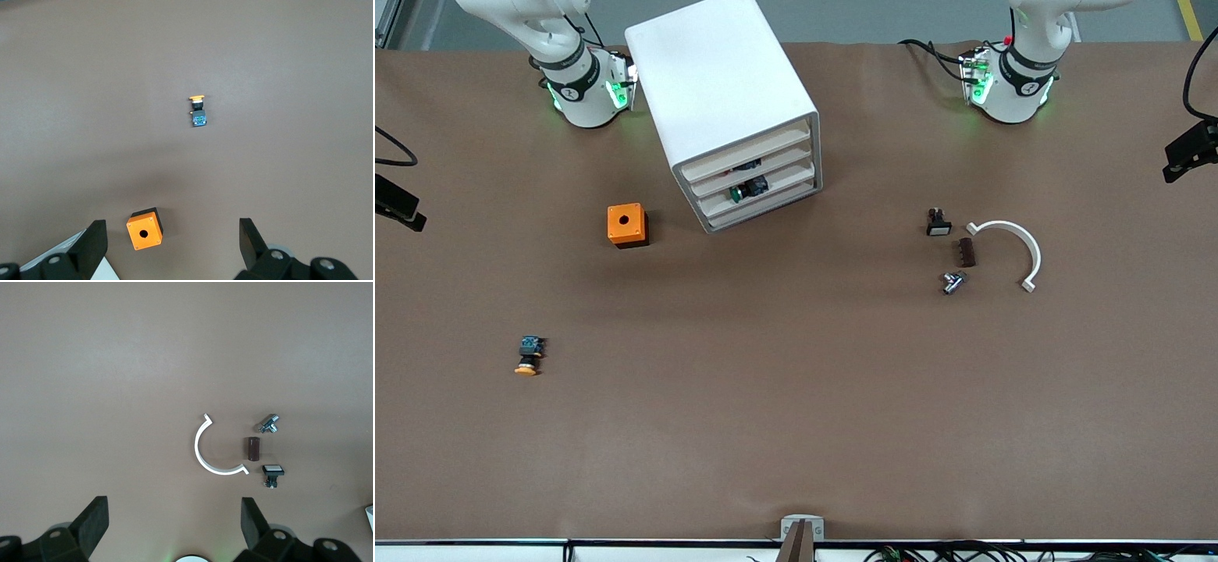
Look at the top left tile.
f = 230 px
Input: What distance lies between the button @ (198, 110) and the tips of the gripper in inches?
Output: approx. 17.0 inches
